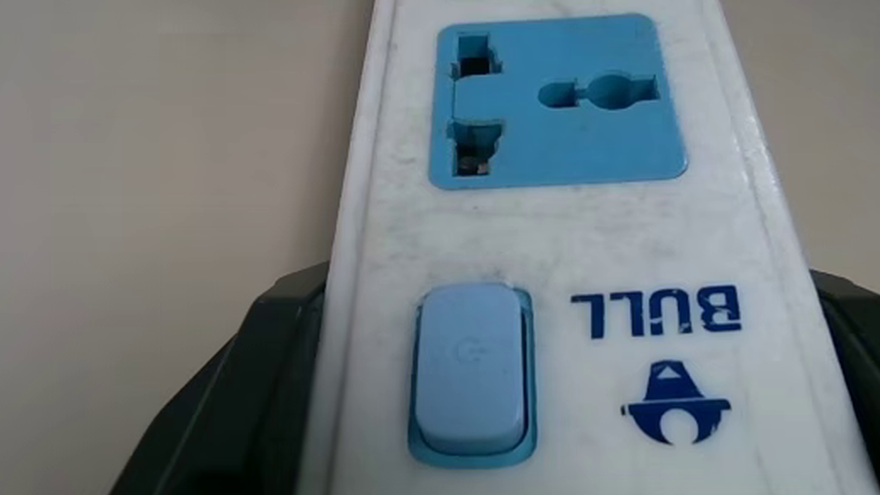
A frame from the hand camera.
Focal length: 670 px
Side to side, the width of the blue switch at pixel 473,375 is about 12 millimetres.
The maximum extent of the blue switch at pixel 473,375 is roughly 19 millimetres.
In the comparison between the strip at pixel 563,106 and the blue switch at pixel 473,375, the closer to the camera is the blue switch.
